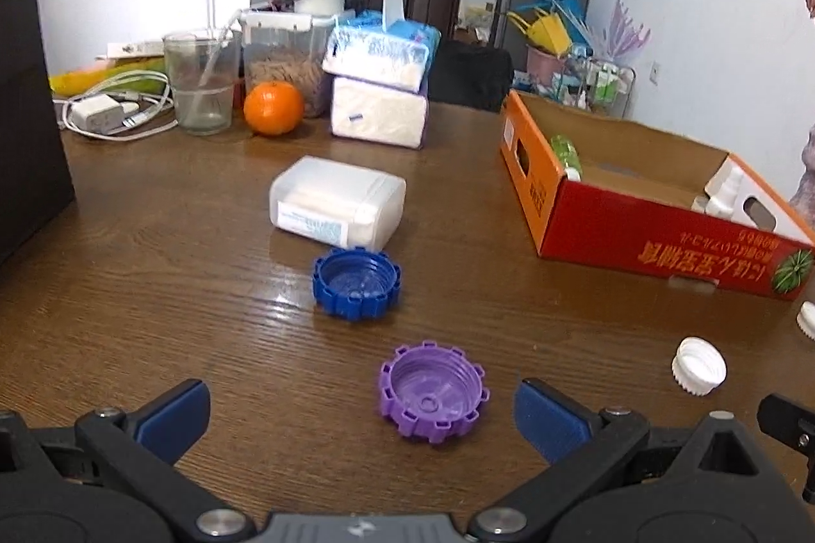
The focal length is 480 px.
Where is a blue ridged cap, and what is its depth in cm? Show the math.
Position in the image: (359, 281)
Edge pixels: (311, 284), (400, 284)
Size in the image = 400 - 311 = 89 px
Actual size ~ 5.3 cm
Distance = focal length * actual size / size in the image = 480 * 5.3 / 89 = 28.6 cm
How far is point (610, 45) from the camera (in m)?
2.046
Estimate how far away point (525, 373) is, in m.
0.265
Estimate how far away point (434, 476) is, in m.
0.209
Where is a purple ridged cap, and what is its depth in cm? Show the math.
Position in the image: (433, 400)
Edge pixels: (377, 379), (484, 406)
Size in the image = sqrt((484 - 377)**2 + (406 - 379)**2) = 110 px
Actual size ~ 5.5 cm
Distance = focal length * actual size / size in the image = 480 * 5.5 / 110 = 24.0 cm
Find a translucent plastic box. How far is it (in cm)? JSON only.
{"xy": [337, 202], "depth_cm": 32.7}
